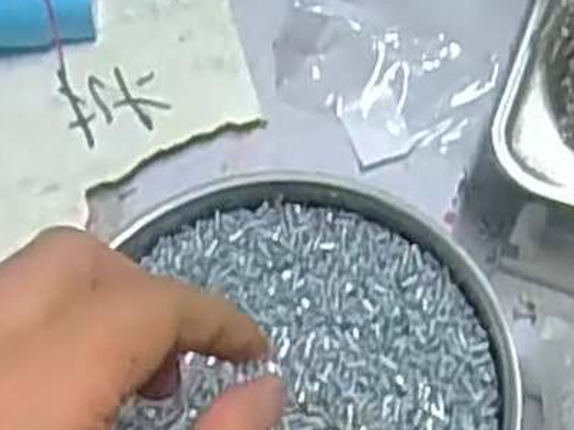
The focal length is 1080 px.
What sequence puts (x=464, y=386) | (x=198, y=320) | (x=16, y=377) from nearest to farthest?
1. (x=16, y=377)
2. (x=198, y=320)
3. (x=464, y=386)

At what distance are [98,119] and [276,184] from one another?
0.072 metres

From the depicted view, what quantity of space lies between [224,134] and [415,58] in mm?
72

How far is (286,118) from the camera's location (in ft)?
1.222

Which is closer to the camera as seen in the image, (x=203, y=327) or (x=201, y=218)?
(x=203, y=327)

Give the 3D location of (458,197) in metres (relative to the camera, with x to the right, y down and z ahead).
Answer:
(0.057, -0.006, 0.353)

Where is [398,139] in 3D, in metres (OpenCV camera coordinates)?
(0.038, -0.026, 0.366)

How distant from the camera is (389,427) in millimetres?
313

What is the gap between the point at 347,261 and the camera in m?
0.333

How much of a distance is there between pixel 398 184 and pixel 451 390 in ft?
0.254

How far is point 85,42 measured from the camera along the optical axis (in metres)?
0.388

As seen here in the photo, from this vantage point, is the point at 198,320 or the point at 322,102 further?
the point at 322,102

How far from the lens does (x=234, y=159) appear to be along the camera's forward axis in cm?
37.0

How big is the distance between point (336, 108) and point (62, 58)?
0.323 feet

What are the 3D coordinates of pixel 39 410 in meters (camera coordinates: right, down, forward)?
(-0.048, 0.038, 0.216)

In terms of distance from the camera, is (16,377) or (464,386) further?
(464,386)

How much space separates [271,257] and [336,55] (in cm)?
8.5

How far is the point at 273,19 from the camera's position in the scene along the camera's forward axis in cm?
38.8

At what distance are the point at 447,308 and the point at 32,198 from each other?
14.2cm

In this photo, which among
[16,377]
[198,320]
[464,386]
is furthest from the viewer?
[464,386]

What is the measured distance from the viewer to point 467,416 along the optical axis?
1.015 ft

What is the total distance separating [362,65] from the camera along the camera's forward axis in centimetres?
37.8

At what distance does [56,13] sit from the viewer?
380 millimetres
